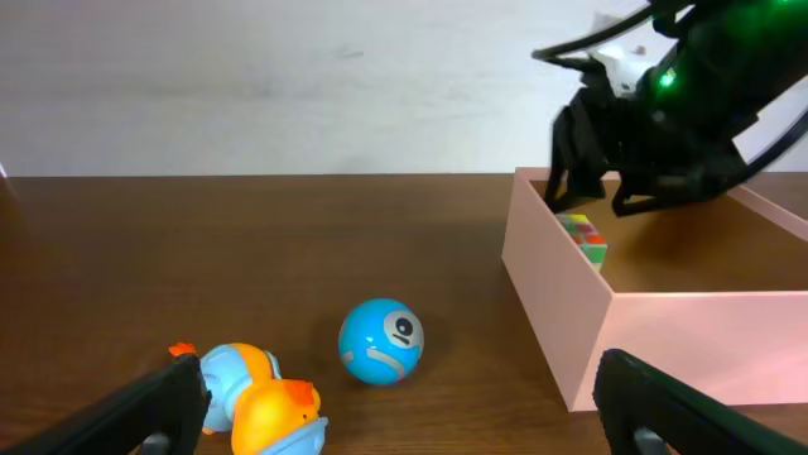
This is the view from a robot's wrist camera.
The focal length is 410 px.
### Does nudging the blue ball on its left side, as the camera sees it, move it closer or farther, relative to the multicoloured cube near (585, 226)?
Closer.

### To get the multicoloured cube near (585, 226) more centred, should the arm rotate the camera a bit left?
No.

